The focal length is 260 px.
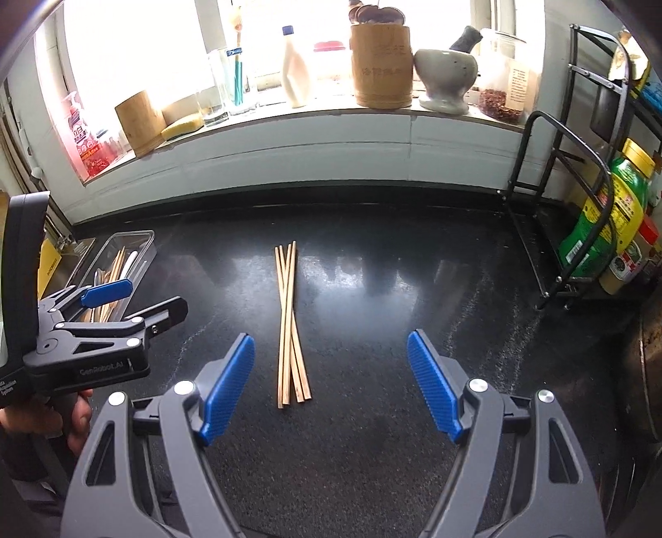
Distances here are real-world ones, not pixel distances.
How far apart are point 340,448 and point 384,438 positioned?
1.90 inches

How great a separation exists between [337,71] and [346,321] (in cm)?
40.9

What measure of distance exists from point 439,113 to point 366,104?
0.375 feet

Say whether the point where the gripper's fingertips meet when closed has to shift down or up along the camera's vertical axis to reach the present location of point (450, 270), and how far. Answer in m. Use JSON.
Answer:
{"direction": "up", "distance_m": 0.037}

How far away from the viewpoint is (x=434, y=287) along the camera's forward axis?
0.329m

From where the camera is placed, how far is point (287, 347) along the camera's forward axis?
288mm

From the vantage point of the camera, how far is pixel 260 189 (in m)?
0.456

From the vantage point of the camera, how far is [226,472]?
0.201m

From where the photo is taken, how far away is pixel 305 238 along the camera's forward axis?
411 mm

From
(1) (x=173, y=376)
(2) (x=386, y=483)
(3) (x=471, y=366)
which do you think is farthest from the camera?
(1) (x=173, y=376)

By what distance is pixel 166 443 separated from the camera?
0.045 meters

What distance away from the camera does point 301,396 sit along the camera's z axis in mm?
253

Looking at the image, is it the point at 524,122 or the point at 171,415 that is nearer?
the point at 171,415

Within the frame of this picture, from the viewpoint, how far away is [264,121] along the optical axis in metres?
0.357

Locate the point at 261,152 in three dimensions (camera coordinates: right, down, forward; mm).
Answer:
(-127, -212, 405)

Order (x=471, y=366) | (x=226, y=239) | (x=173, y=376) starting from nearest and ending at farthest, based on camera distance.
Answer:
(x=471, y=366) → (x=173, y=376) → (x=226, y=239)

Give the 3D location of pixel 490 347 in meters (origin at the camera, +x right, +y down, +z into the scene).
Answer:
(0.199, 0.096, 0.264)

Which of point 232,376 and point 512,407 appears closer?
point 512,407

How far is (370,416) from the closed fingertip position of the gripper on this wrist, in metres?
0.166

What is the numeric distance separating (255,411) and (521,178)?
548 millimetres

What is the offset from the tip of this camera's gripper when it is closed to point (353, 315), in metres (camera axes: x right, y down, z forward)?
(0.025, 0.019, 0.188)

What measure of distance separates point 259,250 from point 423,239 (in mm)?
266

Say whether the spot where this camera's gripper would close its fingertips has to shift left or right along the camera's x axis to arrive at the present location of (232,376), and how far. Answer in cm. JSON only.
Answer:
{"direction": "left", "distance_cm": 4.0}

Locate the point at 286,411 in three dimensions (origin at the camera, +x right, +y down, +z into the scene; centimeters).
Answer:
(-5.2, 15.6, 24.9)

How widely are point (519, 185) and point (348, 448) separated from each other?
18.93 inches

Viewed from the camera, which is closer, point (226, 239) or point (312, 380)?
point (312, 380)

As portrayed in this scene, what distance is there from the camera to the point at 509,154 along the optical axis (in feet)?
1.078
